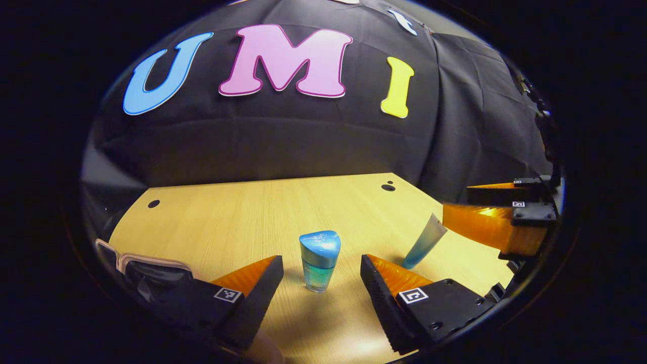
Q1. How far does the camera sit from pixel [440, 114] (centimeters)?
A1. 63.8 cm

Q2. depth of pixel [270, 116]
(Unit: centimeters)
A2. 41.3 cm

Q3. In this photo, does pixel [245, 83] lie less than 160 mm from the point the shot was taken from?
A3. nope

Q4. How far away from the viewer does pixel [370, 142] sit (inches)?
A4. 23.2 in

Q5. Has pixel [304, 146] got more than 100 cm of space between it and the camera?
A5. nope

